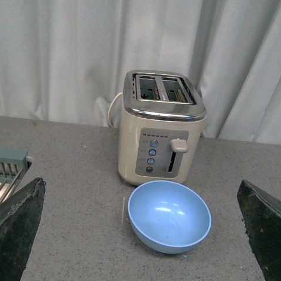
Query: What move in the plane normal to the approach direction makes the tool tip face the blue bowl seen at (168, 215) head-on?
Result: right 8.7 centimetres, then down 26.9 centimetres
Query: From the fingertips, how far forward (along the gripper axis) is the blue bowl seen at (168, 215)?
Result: 23.3 centimetres
